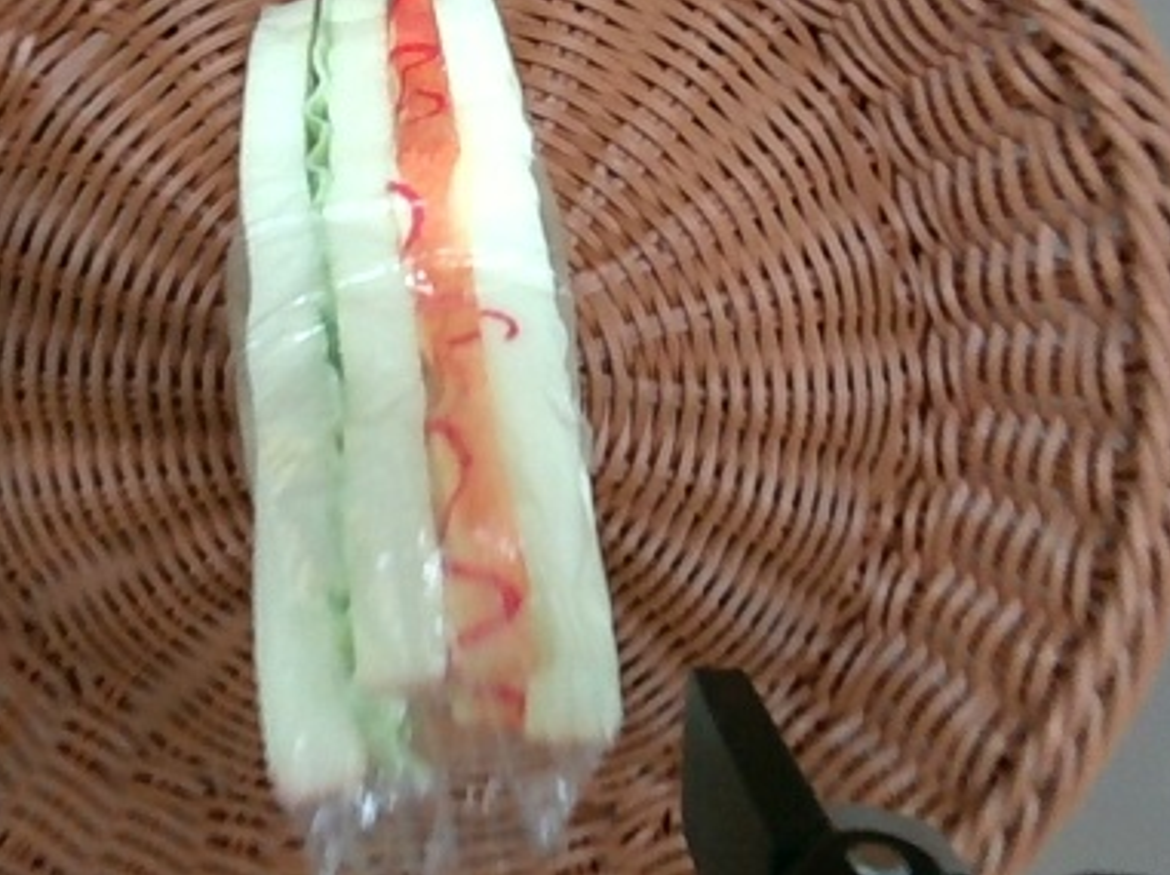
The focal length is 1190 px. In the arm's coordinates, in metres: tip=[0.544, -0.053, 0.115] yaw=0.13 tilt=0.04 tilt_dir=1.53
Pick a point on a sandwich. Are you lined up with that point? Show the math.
Sandwich: at (422, 400)
Spot straight below the gripper: (343, 689)
Gap right in the image: about 0.011 m
Gap up in the image: about 0.038 m
Image right, in the arm's axes = (cos(yaw), sin(yaw)) = (cos(0.13), sin(0.13)) = (0.992, 0.130)
Image up, in the arm's axes = (-sin(yaw), cos(yaw)) = (-0.130, 0.992)
Move = gap right * image right + gap up * image up = 0.011 * (0.992, 0.130) + 0.038 * (-0.130, 0.992) = (0.006, 0.039) m
New position = tip + move = (0.544, -0.053) + (0.006, 0.039) = (0.550, -0.014) m
Length of the move = sqrt(0.006^2 + 0.039^2) = 0.039 m
Lined up (within 0.02 m)? 0.039 >= 0.02, so no
